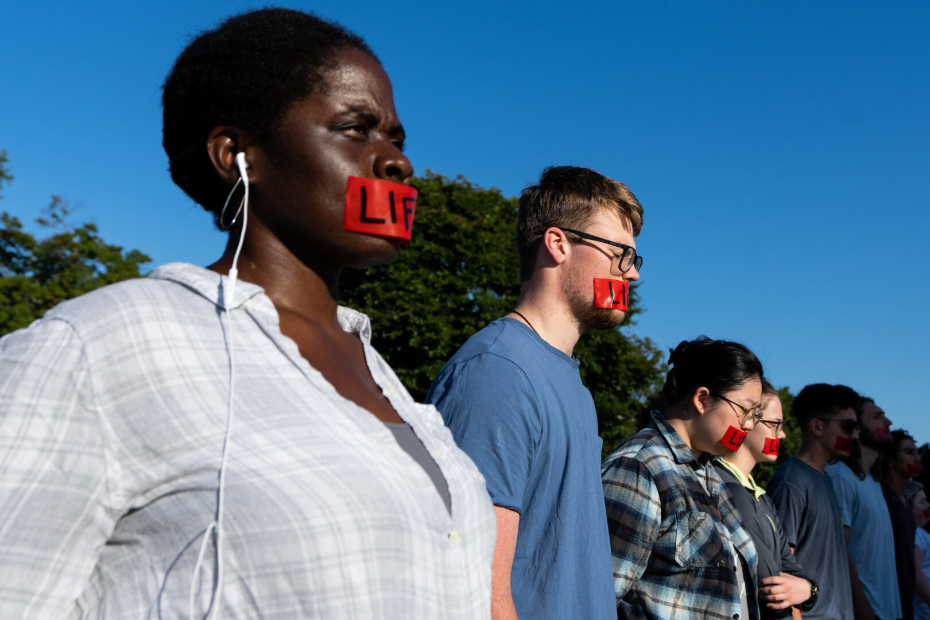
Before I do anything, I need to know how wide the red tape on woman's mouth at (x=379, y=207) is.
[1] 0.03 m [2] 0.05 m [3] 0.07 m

3

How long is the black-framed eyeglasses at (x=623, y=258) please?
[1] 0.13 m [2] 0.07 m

1

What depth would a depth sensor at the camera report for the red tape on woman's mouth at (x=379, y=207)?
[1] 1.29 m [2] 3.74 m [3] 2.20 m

1

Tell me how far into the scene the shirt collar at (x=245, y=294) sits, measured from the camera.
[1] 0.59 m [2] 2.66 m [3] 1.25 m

3

